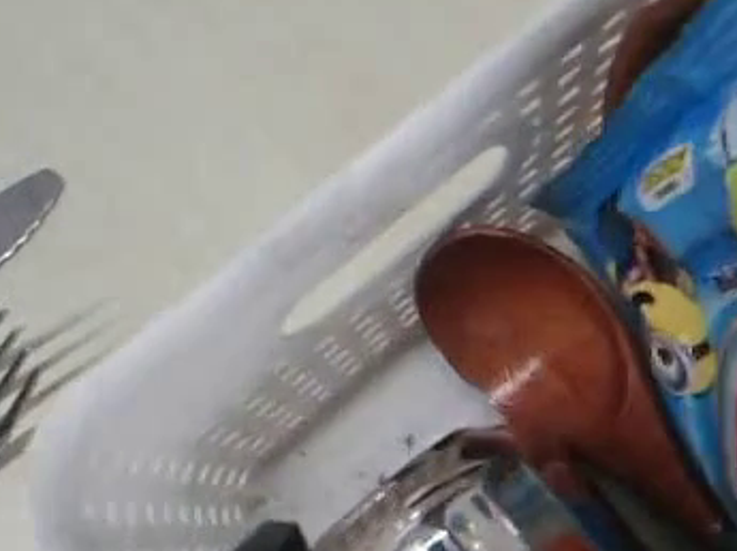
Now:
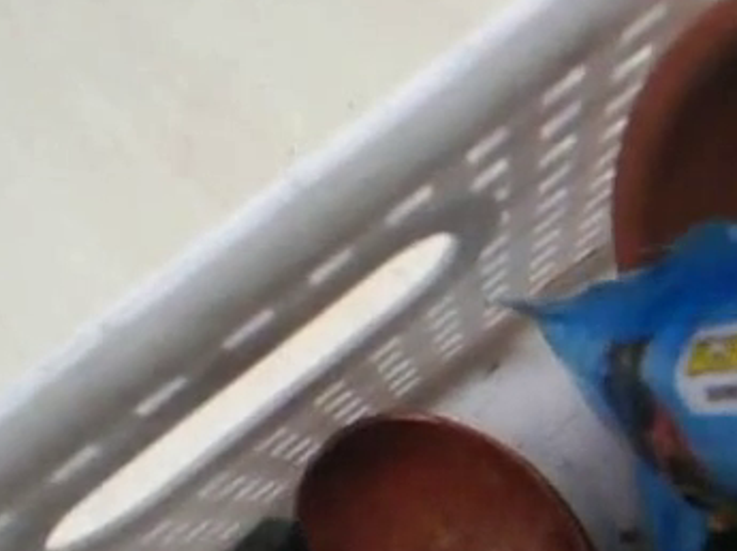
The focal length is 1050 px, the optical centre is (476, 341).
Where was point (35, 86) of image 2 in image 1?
[245, 100]
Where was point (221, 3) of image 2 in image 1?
[365, 42]
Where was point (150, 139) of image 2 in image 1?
[323, 132]
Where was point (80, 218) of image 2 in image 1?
[278, 185]
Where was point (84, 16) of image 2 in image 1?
[275, 53]
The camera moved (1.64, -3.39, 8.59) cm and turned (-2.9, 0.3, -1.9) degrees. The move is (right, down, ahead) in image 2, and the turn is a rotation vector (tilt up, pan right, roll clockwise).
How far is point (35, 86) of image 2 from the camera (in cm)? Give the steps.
Match in image 1: (245, 100)
Lens distortion: small
With the camera's turn undone = (245, 100) rotated by (2.9, -0.3, 1.9) degrees = (245, 35)
Disparity in x = 245 - 35 = 210 px
Pixels from centre = 245 - 476 = -231 px
Depth = (focal length × move right - pixels from centre × move ahead) / disparity = (1050 × 1.64 - (-231) × 8.59) / 210 = (1722 - (-1984.29)) / 210 = 3706.29 / 210 = 17.6 cm
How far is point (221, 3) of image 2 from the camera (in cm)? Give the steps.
Match in image 1: (365, 42)
Lens distortion: small
With the camera's turn undone = (365, 42) rotated by (2.9, -0.3, 1.9) degrees = (369, -20)
Disparity in x = 369 - 221 = 148 px
Pixels from centre = 369 - 476 = -107 px
Depth = (focal length × move right - pixels from centre × move ahead) / disparity = (1050 × 1.64 - (-107) × 8.59) / 148 = (1722 - (-919.13)) / 148 = 2641.13 / 148 = 17.8 cm
